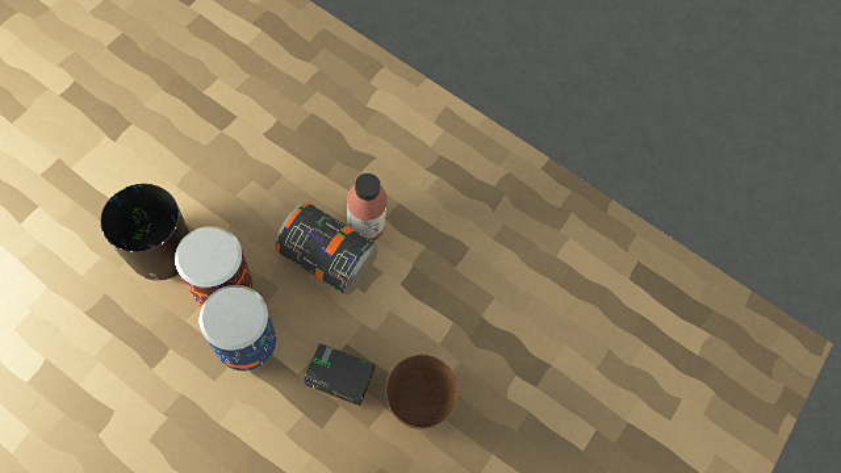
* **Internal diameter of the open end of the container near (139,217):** 85 millimeters
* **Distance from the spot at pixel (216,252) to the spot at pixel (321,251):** 124 millimeters
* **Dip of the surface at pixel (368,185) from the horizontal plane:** 0 deg
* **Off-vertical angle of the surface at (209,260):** 90 deg
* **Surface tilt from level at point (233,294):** 2 deg
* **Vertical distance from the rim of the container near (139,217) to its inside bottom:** 98 millimeters
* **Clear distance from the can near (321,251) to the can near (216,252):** 39 millimeters
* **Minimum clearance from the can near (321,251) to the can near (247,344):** 72 millimeters
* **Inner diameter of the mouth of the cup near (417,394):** 82 millimeters
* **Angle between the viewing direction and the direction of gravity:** 24 deg
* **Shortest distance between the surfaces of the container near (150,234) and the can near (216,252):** 14 millimeters
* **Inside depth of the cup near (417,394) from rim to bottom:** 62 millimeters
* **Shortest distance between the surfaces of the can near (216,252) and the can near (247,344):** 5 millimeters
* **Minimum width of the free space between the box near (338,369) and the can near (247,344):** 51 millimeters
